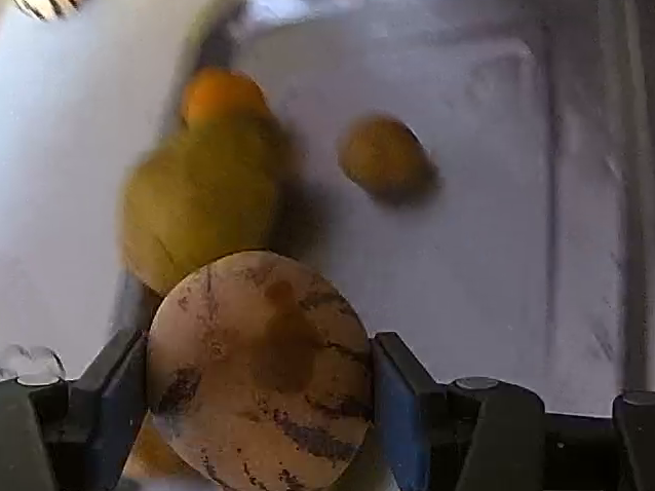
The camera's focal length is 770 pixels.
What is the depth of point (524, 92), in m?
0.264
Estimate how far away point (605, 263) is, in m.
0.223
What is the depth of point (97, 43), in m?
0.391
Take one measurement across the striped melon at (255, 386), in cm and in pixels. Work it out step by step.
True span ≈ 4.2 cm
Edge pixels: (207, 479), (315, 272)
Span in pixels = √((315 − 207)² + (479 − 272)²) = 233 px
